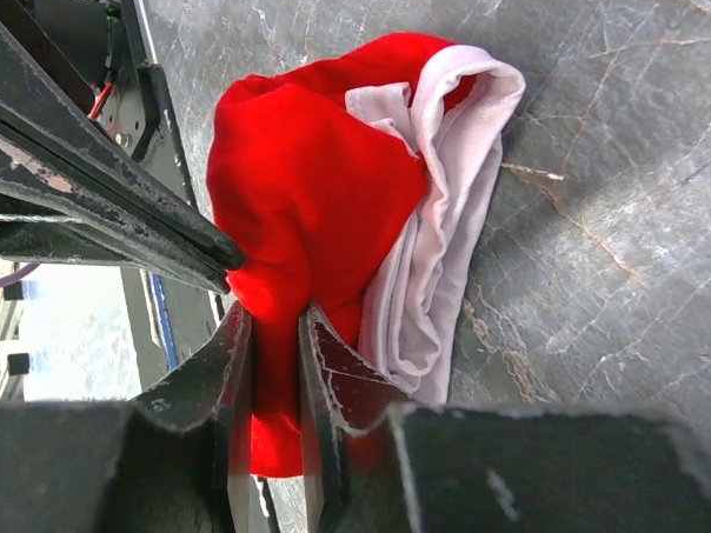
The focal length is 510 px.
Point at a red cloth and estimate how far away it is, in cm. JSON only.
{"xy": [316, 180], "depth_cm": 12.5}
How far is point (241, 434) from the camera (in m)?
0.084
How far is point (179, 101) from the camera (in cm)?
30.4
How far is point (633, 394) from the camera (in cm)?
11.2
